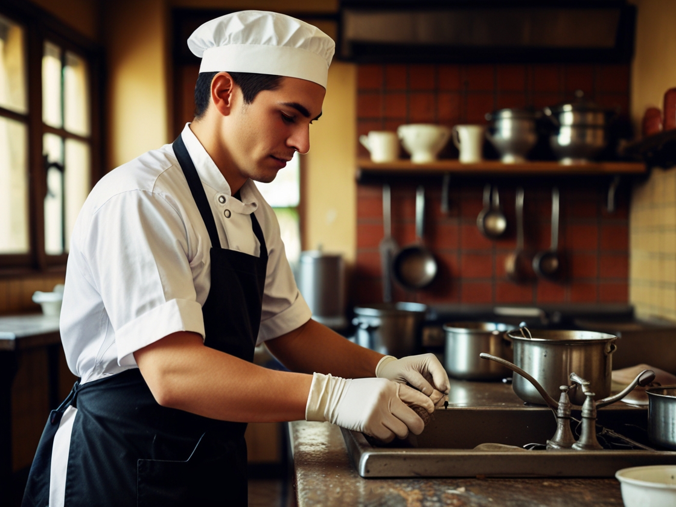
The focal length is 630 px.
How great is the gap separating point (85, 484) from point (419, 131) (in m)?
2.44

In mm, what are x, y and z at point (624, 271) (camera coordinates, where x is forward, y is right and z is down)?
(3463, 1568, 97)

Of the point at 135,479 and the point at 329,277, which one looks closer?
the point at 135,479

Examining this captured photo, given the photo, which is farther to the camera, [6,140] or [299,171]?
[299,171]

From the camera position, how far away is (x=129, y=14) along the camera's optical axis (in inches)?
140

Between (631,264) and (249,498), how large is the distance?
7.66 feet

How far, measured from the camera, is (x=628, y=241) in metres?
3.46

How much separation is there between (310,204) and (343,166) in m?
0.29

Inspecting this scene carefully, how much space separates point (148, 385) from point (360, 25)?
270 centimetres

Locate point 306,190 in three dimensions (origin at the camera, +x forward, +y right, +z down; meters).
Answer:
(3.66, -0.18, -0.37)

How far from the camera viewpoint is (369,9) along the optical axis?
10.9ft

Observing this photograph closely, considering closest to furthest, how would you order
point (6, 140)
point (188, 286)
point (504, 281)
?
point (188, 286) < point (6, 140) < point (504, 281)

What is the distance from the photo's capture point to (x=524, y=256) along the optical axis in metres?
3.50

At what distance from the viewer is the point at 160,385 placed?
3.31ft

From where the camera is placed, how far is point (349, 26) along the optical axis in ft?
11.0

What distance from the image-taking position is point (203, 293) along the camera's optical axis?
1.18m

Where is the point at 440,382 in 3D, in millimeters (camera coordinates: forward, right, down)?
(1301, 210, 266)

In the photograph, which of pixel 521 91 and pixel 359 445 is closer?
pixel 359 445

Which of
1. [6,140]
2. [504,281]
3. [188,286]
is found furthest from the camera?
[504,281]

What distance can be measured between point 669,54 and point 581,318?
134cm

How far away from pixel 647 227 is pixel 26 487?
9.66 feet

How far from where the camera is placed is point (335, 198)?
3.65m

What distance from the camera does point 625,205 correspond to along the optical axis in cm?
344
